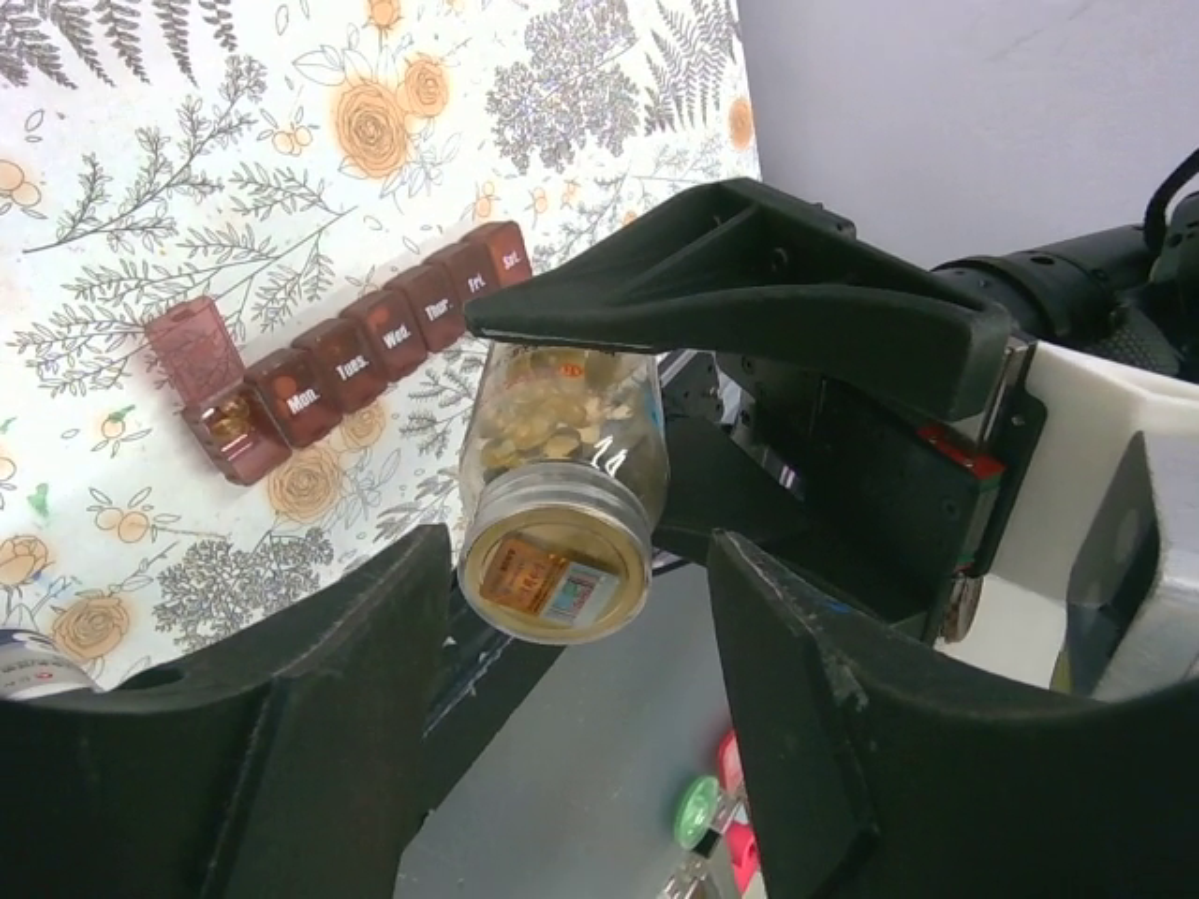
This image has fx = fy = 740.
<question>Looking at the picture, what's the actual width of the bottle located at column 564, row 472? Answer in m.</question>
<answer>Roughly 0.047 m.</answer>
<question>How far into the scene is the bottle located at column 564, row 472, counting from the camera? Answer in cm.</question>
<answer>Its depth is about 14.8 cm.</answer>
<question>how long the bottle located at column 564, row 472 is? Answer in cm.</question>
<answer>I make the bottle located at column 564, row 472 about 6.9 cm.</answer>
